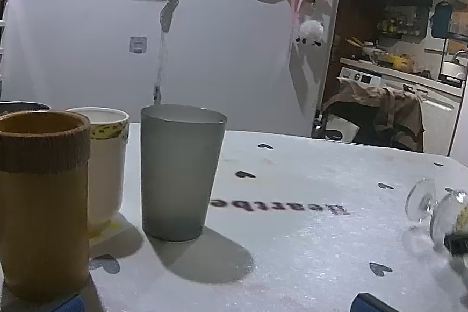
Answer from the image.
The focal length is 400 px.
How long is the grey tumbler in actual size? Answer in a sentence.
At full length, the grey tumbler measures close to 13 centimetres.

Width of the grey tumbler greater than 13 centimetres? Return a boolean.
false

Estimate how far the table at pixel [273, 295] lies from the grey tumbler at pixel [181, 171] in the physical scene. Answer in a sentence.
The estimated distance from the table to the grey tumbler is 13 centimetres.

